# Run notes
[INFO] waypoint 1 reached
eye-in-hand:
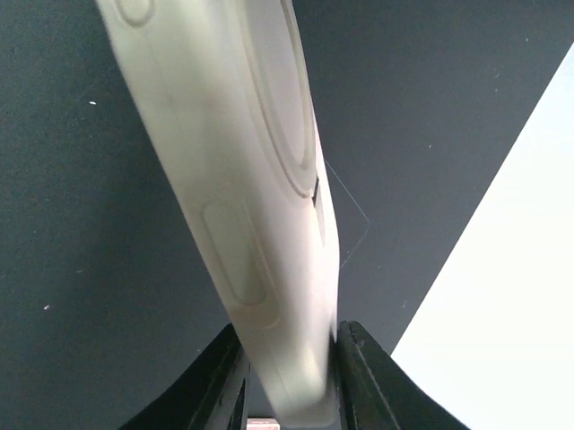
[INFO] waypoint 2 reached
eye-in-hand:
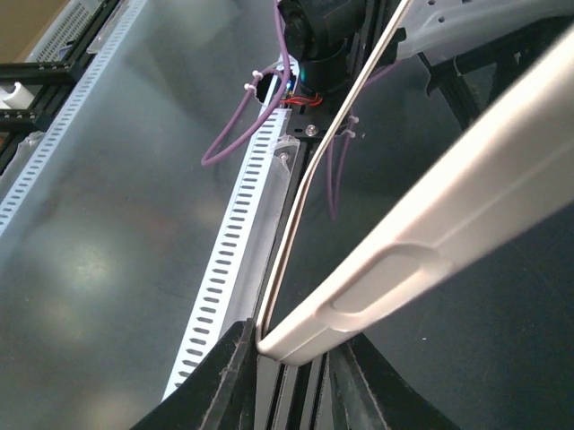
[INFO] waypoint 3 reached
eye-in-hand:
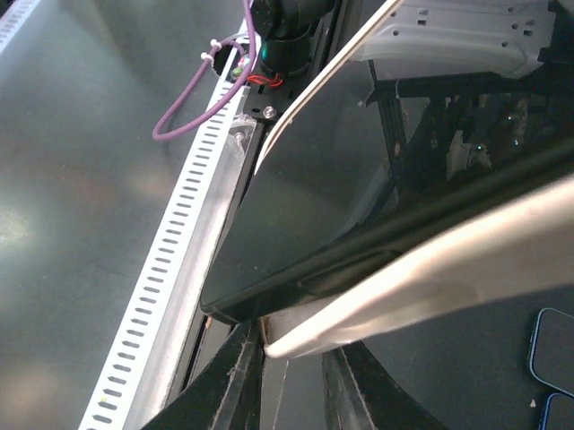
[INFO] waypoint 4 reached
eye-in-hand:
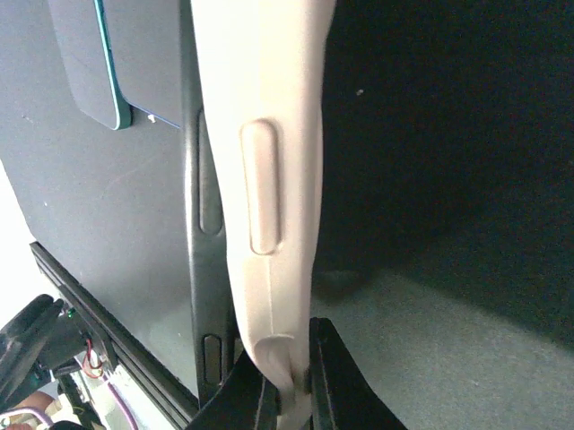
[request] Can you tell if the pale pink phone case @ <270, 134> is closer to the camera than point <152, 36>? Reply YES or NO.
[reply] YES
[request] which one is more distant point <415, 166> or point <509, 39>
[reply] Point <415, 166>
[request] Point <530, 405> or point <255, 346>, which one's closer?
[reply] Point <255, 346>
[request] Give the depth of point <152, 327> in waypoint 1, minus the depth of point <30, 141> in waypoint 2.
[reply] -0.312 m
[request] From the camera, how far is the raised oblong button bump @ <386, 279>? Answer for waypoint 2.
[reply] Around 0.054 m
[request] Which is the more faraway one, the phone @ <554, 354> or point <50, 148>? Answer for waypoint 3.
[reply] Point <50, 148>
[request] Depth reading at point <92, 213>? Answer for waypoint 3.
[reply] Around 0.404 m
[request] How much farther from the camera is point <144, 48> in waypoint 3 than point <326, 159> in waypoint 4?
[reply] 0.400 m
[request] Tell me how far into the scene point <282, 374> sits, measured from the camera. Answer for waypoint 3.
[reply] Around 0.327 m
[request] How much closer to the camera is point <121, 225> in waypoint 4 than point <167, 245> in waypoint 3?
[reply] 0.115 m
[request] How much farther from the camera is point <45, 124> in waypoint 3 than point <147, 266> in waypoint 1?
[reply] 0.207 m
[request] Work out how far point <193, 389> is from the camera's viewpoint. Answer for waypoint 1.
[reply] Around 0.064 m
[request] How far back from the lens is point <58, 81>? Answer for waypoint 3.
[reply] Around 0.489 m
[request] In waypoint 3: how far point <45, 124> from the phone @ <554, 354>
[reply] Around 0.634 m
